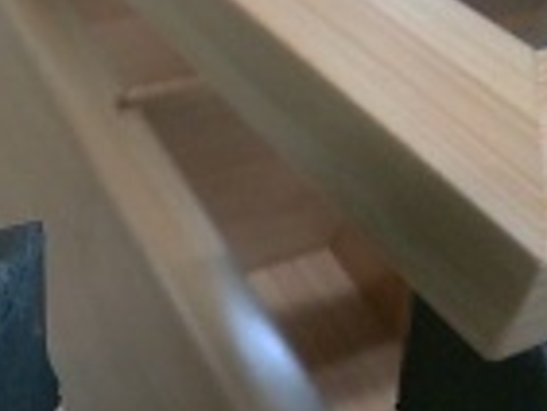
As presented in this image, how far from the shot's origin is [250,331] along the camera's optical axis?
0.109m

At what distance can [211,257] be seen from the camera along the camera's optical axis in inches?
4.49

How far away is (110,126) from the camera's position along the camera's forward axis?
135mm

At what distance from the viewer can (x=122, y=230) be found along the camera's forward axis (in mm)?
122

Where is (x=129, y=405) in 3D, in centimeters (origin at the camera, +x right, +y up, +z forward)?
(-2.5, -3.5, 14.4)

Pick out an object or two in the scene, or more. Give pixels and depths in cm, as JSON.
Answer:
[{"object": "box wall", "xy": [106, 327], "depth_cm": 14.2}]

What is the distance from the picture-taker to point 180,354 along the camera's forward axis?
11.4cm

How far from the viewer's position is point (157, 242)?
0.116 metres

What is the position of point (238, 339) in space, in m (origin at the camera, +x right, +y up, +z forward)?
(-0.005, -0.017, 0.109)

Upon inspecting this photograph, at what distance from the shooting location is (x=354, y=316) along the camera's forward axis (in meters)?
0.214

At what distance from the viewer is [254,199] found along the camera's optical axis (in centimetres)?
18.7
